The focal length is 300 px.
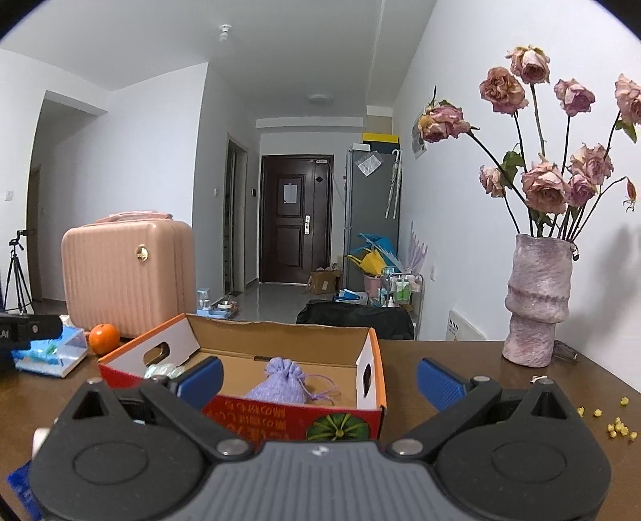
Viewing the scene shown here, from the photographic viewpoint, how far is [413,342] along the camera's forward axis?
59.0 centimetres

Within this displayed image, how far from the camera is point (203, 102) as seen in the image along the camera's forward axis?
2.389 metres

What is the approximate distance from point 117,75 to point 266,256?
361.6 centimetres

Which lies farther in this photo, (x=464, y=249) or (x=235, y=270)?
(x=235, y=270)

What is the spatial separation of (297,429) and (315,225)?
4633mm

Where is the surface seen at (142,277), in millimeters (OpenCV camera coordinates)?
(-324, -21, 471)

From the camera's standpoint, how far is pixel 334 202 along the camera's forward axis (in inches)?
182.76

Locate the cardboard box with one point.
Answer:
[372, 360]

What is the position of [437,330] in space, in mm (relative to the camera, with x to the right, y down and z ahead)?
(680, 242, 1645)

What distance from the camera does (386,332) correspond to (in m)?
1.216

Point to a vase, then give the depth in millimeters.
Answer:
[535,300], 425 millimeters

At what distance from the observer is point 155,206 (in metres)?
2.570

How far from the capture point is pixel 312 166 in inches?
178.96

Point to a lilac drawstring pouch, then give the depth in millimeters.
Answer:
(280,384), 324 millimeters

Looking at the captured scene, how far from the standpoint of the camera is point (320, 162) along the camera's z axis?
4.524 metres

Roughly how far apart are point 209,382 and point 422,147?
7.560 feet

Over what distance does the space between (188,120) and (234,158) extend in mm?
1314

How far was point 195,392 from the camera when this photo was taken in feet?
0.325

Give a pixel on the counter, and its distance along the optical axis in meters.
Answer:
(460,356), 0.516 meters

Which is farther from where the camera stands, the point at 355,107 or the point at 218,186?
the point at 355,107

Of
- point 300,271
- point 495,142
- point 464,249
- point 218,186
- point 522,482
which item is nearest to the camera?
point 522,482
